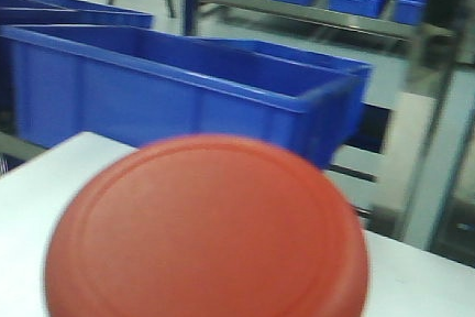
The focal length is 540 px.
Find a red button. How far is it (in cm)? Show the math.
Pixel: (208, 266)
Edge pixels: (46, 292), (365, 257)
Span in pixels = sqrt((365 - 46)^2 + (292 - 257)^2) = 321 px
Physical span ≈ 4.3 cm
Distance = focal length * physical span / span in pixels = 540 * 4.3 / 321 = 7.2 cm
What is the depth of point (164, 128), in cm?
73.9
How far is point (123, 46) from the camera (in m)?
1.054
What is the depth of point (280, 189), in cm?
8.2
